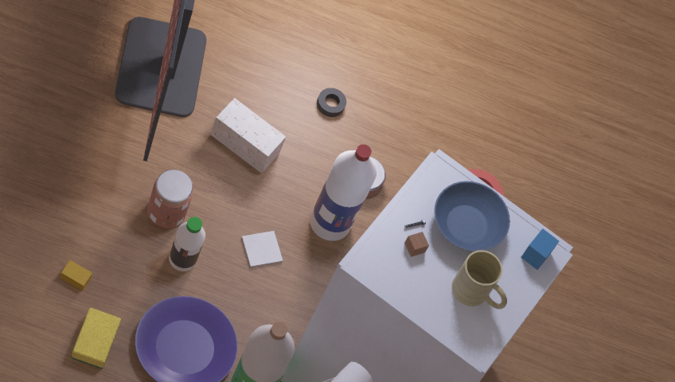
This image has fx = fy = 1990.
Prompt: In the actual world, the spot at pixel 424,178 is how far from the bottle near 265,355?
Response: That's roughly 0.45 meters.

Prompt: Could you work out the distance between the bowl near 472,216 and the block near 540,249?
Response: That's roughly 0.14 meters.

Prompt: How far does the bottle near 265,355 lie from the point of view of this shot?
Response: Maybe 3.70 meters.

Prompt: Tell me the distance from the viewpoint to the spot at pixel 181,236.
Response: Depth: 3.92 meters.

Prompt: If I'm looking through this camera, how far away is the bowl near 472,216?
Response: 3.59 meters from the camera.

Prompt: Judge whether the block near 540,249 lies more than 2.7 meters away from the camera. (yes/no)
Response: yes

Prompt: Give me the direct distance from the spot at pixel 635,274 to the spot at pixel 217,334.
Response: About 0.93 meters apart.

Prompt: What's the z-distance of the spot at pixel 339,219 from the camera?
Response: Looks like 4.04 meters.

